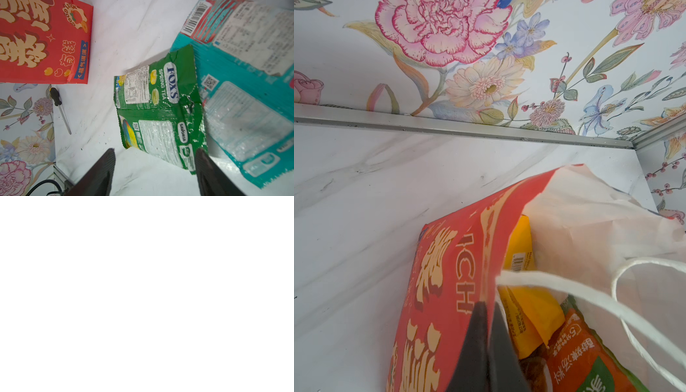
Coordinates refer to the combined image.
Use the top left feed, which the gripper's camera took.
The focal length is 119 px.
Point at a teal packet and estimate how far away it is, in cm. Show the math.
Location: (254, 97)
Endpoints: (249, 1), (249, 180)
Apparent span = 180 − 1 = 179 px
Physical span ≈ 15.8 cm
Depth = focal length × physical span / apparent span = 119 × 15.8 / 179 = 10.5 cm
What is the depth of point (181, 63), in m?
0.13
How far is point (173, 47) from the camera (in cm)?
14.6
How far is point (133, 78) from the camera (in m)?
0.18
